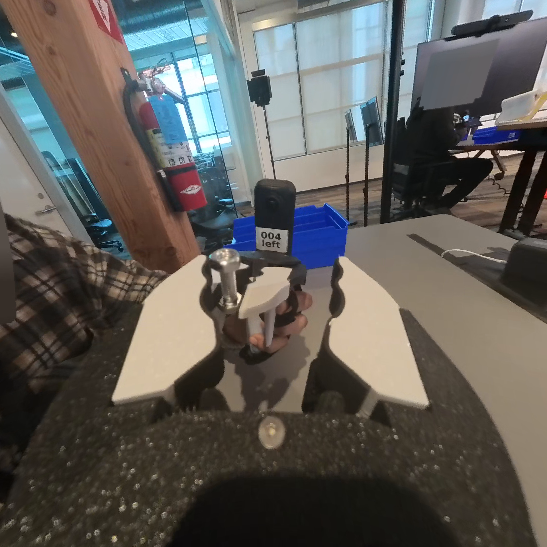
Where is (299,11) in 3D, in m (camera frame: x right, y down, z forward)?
(0.384, -3.815, 3.342)

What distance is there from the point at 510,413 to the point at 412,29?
609.6 cm

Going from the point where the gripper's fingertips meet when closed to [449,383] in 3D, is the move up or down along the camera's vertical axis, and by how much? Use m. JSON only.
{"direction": "down", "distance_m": 0.040}

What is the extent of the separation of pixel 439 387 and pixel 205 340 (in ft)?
0.23

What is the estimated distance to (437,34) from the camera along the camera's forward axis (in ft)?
12.88

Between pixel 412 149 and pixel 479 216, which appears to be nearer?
pixel 412 149

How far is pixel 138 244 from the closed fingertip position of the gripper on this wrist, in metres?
0.77

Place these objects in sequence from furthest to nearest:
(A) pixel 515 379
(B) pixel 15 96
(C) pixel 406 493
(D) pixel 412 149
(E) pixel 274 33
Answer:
(E) pixel 274 33
(B) pixel 15 96
(D) pixel 412 149
(A) pixel 515 379
(C) pixel 406 493

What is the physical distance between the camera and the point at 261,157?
177.49 inches

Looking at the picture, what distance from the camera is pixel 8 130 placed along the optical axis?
162.3cm

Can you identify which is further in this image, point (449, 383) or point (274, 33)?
point (274, 33)

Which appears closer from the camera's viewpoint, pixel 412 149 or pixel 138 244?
pixel 138 244

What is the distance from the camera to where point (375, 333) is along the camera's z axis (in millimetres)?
78

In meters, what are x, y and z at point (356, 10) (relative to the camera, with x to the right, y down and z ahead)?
(1.383, -4.372, 3.809)

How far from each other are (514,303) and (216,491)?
19.66 inches

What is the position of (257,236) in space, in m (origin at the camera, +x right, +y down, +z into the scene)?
(-0.019, -0.044, 0.278)

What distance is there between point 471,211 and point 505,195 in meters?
0.82

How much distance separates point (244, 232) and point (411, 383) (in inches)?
26.01

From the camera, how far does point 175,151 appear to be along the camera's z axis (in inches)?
26.52

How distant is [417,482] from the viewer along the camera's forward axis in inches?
1.67

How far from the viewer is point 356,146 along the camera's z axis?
4.70 metres

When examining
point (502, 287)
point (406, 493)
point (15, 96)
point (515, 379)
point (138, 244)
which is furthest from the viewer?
point (15, 96)

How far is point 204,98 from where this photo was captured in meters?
4.04

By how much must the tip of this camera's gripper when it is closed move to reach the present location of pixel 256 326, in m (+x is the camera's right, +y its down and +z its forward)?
(-0.017, 0.064, 0.091)

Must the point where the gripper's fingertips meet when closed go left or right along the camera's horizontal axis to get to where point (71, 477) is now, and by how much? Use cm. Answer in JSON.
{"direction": "left", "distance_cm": 4.0}

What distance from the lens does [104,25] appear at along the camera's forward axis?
1.882 ft

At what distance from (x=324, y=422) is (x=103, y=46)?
0.89m
